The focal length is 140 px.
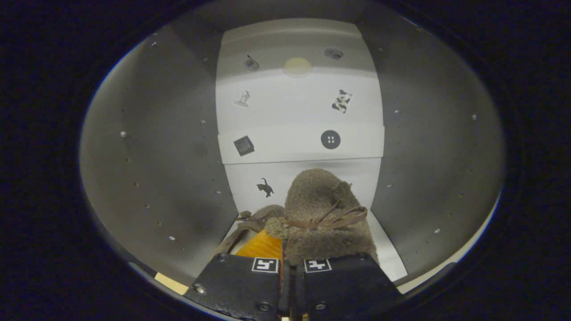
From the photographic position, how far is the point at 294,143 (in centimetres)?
25.1

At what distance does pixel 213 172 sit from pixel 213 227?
0.122 metres

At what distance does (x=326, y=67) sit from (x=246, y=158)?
25.5 centimetres

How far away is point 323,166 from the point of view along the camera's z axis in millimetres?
259

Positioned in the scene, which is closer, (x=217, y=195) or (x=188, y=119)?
(x=188, y=119)

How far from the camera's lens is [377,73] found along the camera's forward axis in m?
0.196

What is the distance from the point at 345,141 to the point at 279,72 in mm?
192

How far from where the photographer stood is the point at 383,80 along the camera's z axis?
187 millimetres

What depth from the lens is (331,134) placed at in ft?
0.796

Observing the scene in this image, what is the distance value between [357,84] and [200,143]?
1.026ft

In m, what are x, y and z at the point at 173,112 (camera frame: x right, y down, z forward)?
(-0.168, -0.083, 0.143)

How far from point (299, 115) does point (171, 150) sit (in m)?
0.214

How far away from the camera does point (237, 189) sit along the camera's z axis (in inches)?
11.44

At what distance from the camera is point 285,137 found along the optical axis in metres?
0.250

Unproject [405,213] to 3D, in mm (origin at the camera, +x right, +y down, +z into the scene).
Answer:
(197, 100, 166)

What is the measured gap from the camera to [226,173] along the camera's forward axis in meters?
0.283

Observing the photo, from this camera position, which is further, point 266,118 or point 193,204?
point 266,118

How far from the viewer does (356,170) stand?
0.258m

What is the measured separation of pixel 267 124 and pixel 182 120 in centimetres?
14.9

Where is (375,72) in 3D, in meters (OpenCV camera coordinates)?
(0.178, -0.215, 0.195)
